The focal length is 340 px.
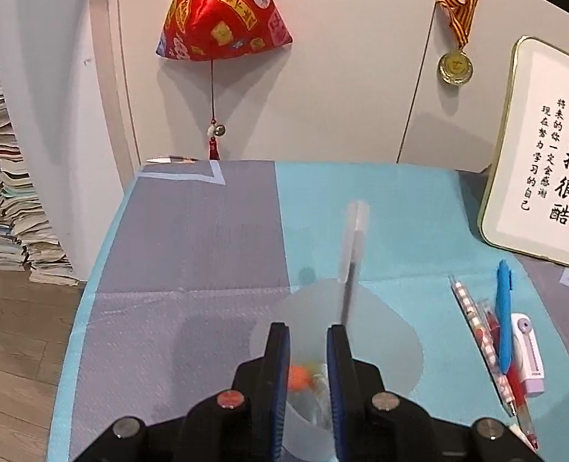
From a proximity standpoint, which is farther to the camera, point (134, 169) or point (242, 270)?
point (134, 169)

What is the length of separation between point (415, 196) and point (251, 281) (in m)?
0.221

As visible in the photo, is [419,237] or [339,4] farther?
[339,4]

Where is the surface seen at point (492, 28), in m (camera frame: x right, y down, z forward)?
(0.356, -0.368, 0.440)

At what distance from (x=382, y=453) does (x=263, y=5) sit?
47.7cm

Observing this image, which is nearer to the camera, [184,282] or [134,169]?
[184,282]

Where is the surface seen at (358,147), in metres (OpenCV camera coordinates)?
(0.138, -0.161, 0.627)

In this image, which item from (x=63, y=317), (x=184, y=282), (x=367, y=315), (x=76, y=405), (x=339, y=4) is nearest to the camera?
(x=367, y=315)

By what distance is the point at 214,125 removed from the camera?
473 millimetres

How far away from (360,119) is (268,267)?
16.07 inches

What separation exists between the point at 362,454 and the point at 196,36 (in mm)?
417

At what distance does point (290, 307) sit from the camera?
0.145m

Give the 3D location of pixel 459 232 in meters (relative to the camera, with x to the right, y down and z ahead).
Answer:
(0.188, 0.000, 0.334)

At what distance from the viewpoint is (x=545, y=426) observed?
175mm

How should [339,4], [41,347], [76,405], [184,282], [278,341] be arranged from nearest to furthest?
1. [278,341]
2. [76,405]
3. [184,282]
4. [339,4]
5. [41,347]

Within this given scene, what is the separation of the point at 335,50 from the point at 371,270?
0.390 m

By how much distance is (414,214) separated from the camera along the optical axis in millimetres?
352

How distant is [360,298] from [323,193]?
0.768 feet

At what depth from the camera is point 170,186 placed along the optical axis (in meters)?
0.369

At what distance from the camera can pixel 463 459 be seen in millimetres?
57

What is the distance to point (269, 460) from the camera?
63 mm

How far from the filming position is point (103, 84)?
47.4 centimetres

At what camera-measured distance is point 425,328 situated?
248mm
